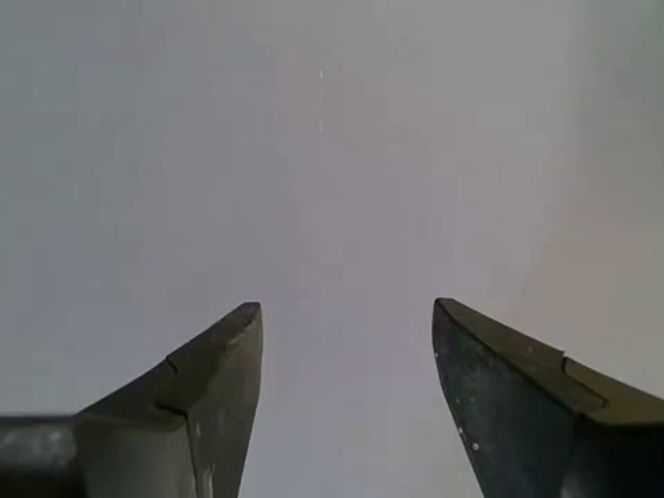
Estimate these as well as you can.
(1) Quick one: depth of pixel x=82, y=168?
Solution: 0.204 m
(2) Which would the camera see as farther away: pixel x=577, y=38 or pixel x=24, y=455?
Solution: pixel x=577, y=38
(3) If I'm looking through this camera, how far away is pixel x=613, y=152?
Solution: 0.245 m
(4) what is distance of pixel x=372, y=321 to the camera
Solution: 0.218 m
(5) More than 0.31 m between the camera and pixel x=625, y=307?
Solution: no
(6) In this photo, does pixel x=544, y=20 lie less than 0.2 m from the point the shot was taken from?
Solution: no
